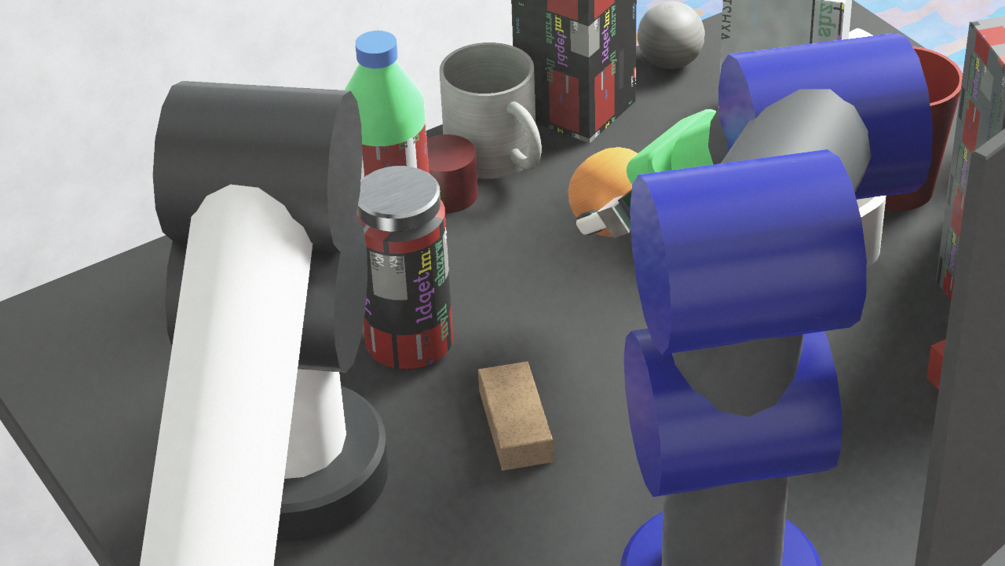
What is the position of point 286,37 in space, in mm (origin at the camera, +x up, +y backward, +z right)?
(232, -1981, -204)

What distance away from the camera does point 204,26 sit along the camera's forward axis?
1921 mm

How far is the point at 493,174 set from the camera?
5.449ft

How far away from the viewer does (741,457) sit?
1.164m

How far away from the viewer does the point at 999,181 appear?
953 millimetres

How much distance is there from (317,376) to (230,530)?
0.198 meters

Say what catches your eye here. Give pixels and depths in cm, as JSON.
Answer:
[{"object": "mug", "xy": [495, 114], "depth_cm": 162.4}, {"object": "ball", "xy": [670, 34], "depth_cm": 173.3}]

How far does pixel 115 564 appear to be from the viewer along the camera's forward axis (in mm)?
1360

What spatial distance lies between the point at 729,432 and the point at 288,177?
0.966 ft

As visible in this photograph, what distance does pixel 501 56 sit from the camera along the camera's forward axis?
167.2 cm

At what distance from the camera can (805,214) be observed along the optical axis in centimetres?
107.2

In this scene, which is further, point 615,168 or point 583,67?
point 583,67

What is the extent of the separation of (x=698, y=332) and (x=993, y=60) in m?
0.408

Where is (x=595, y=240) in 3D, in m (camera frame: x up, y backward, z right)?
(0.032, -1.599, 0.071)

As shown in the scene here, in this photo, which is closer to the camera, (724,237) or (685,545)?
(724,237)

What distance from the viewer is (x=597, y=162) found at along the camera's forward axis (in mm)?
1453

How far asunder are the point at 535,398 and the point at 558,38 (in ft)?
1.139

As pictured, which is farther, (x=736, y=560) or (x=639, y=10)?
(x=639, y=10)
